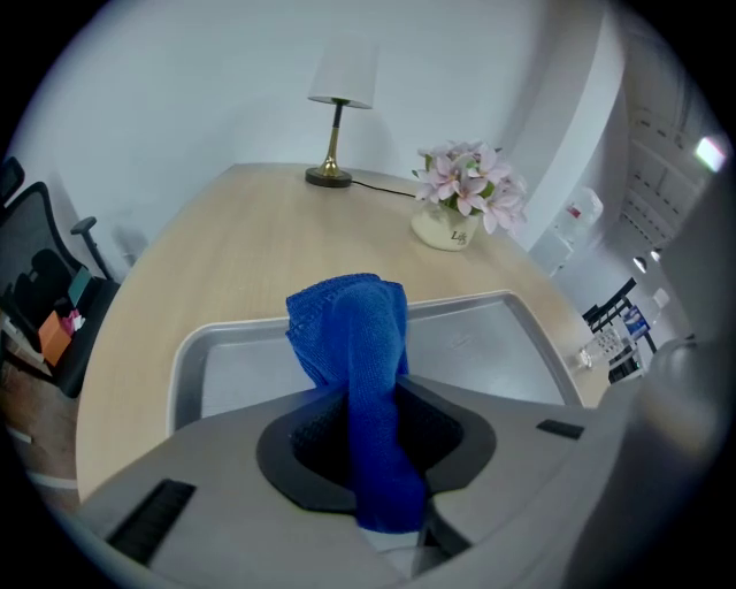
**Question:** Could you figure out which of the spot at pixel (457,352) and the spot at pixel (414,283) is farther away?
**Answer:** The spot at pixel (414,283).

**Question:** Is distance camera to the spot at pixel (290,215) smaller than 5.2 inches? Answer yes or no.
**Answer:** No.

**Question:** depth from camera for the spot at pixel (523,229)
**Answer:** 34.1 inches.

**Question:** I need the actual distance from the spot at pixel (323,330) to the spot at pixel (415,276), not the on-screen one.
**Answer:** 6.5 inches.

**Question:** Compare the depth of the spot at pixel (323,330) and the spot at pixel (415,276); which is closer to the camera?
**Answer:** The spot at pixel (323,330).

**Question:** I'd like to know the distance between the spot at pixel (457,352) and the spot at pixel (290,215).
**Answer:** 12.5 inches.

